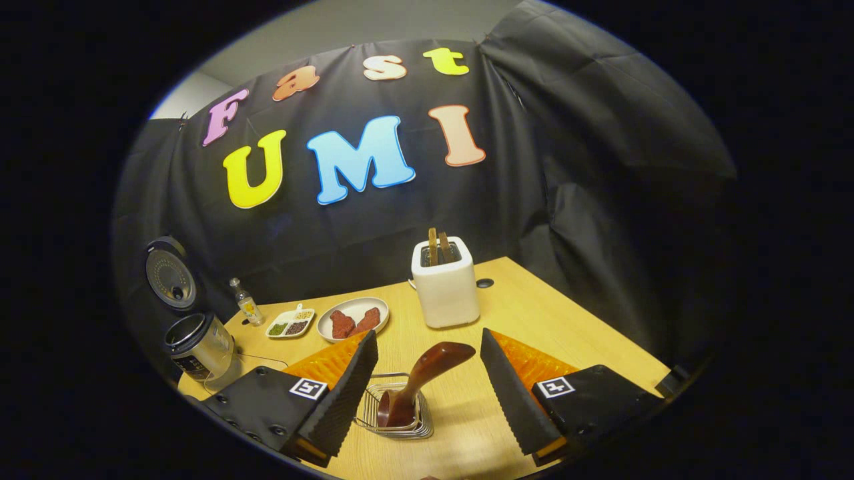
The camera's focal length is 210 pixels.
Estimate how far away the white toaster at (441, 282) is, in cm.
39.2
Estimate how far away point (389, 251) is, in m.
0.747
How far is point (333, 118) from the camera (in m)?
0.610
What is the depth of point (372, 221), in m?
0.718
